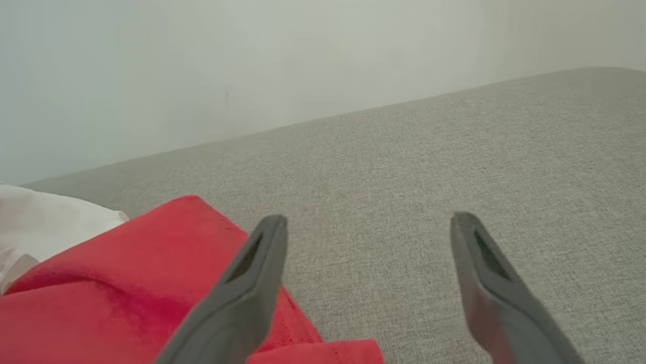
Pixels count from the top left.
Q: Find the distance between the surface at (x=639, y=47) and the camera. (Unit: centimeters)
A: roughly 55.8 centimeters
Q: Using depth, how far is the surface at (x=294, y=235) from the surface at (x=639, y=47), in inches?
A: roughly 24.4 inches
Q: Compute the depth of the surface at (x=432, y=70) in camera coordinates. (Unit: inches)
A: roughly 23.3 inches
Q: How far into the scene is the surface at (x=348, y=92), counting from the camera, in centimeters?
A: roughly 61.4 centimeters
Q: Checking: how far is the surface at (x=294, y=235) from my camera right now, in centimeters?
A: roughly 25.7 centimeters
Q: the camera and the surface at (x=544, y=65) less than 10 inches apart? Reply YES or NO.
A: NO
